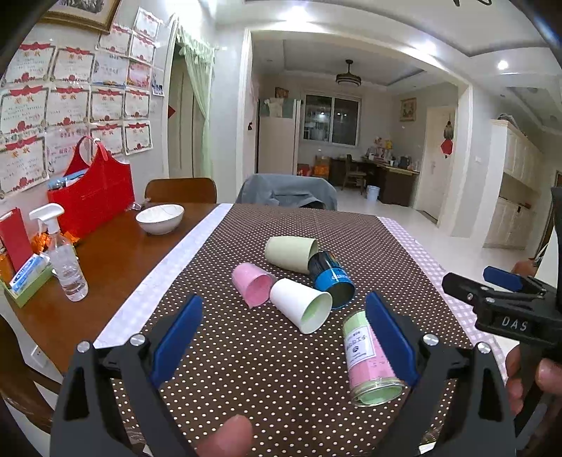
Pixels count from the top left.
To move the red bag near (102, 194) toward the middle of the image, do I slide it left or right?
(A) left
(B) right
Answer:
B
Pushing the red bag near (102, 194) rightward: does that bring it nearer the image centre?
(A) yes
(B) no
Answer:
A
Assuming grippers parked at each side edge of the image and the closer one picks things up, will the left gripper pick up the white bowl near (155, 216)?
(A) no
(B) yes
Answer:
B
